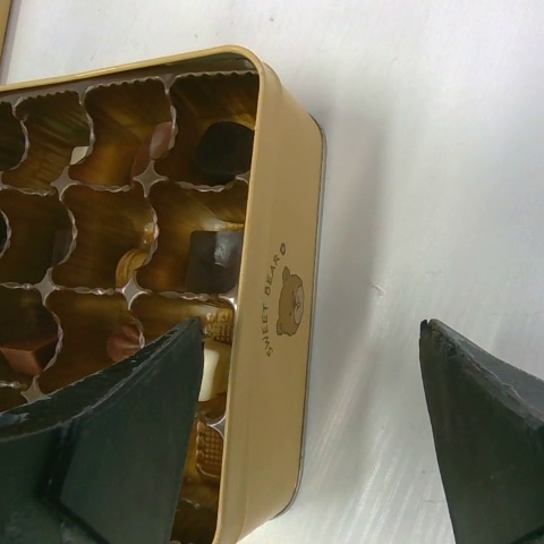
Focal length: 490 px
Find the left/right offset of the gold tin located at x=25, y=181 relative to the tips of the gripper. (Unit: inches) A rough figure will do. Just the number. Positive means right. -5
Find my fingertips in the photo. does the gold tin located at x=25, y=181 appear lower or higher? higher
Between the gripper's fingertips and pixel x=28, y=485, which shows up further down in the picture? pixel x=28, y=485
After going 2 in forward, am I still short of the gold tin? yes
